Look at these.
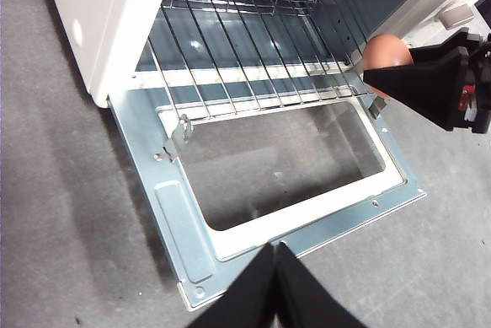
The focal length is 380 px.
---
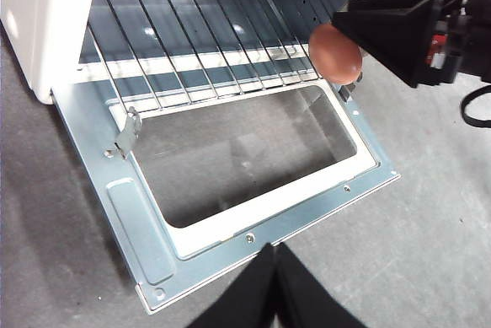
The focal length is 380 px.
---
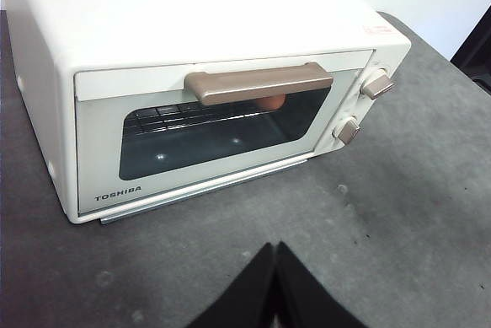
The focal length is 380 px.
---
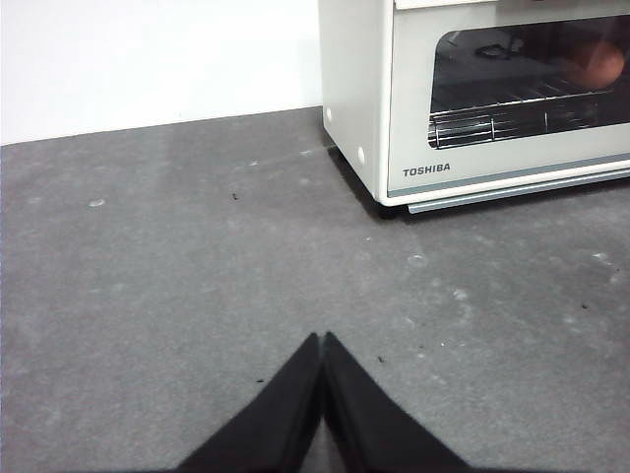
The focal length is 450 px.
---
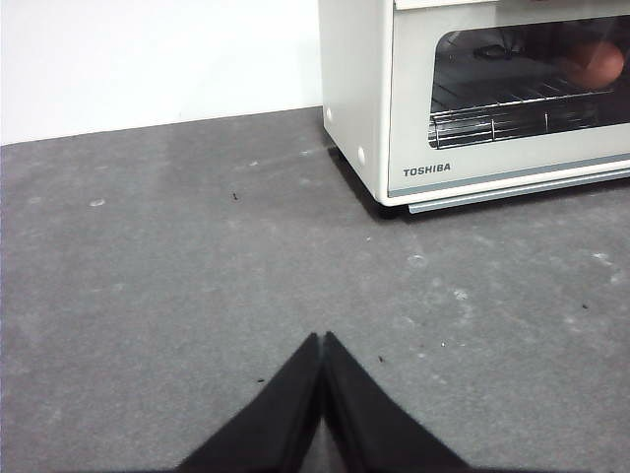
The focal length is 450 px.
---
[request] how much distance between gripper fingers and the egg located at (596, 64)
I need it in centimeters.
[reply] Approx. 36 cm.
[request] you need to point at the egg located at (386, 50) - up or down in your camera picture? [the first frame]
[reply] Up.
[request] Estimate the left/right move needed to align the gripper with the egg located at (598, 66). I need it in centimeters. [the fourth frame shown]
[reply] Right: 22 cm.
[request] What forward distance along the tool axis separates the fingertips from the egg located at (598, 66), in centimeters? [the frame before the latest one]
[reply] Approx. 28 cm.
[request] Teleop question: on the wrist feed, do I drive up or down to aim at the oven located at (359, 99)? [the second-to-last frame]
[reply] Up.
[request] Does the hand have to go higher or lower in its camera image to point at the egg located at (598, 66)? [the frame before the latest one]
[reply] Up.
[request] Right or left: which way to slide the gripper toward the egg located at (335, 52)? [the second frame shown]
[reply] Right.
